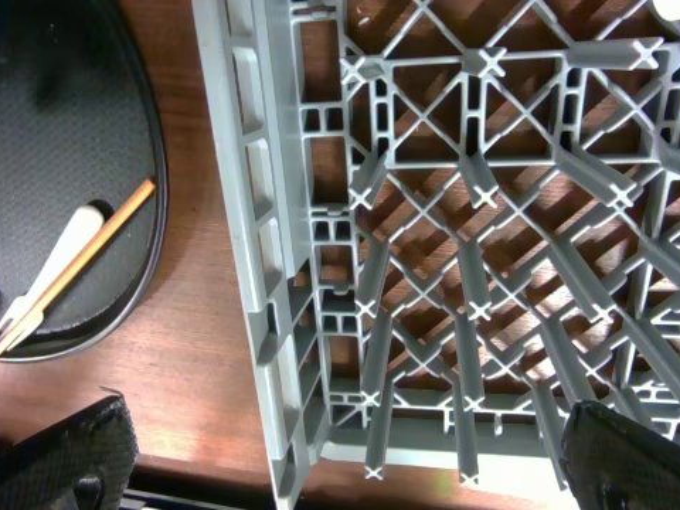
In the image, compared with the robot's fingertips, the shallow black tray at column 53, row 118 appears higher.
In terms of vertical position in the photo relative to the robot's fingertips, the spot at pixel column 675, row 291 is further up.
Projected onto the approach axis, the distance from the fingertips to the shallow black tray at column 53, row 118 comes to 242 mm.
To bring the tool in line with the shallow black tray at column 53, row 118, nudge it left.
